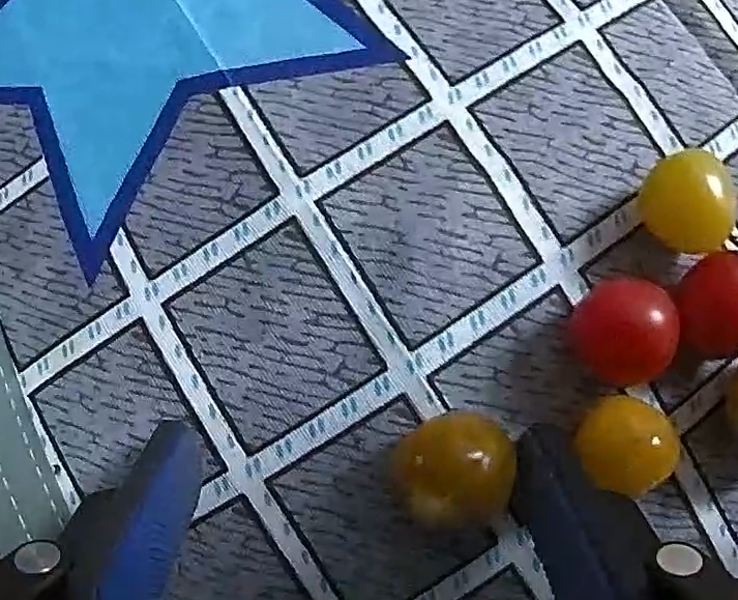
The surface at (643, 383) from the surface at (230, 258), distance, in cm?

I'd say 9 cm.

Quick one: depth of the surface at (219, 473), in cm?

About 13 cm from the camera.

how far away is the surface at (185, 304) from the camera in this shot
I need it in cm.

13 cm or so.

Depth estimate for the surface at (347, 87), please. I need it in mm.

The camera is 136 mm from the surface at (347, 87).

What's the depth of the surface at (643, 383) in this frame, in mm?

Close to 116 mm.

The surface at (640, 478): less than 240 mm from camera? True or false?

True

